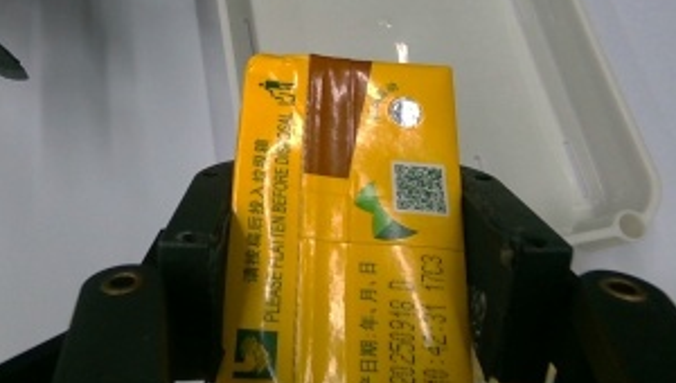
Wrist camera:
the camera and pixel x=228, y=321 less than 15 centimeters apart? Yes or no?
yes

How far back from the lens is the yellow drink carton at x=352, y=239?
About 8.4 centimeters.

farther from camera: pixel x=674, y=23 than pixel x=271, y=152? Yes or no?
yes

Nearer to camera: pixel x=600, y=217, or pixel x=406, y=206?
Looks like pixel x=406, y=206.

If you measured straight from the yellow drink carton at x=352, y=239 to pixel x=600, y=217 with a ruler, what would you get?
Around 24.3 centimeters.

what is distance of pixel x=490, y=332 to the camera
Pixel x=490, y=332 sits about 8.0 centimeters away.

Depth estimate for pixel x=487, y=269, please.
It's roughly 7.9 centimeters from the lens.

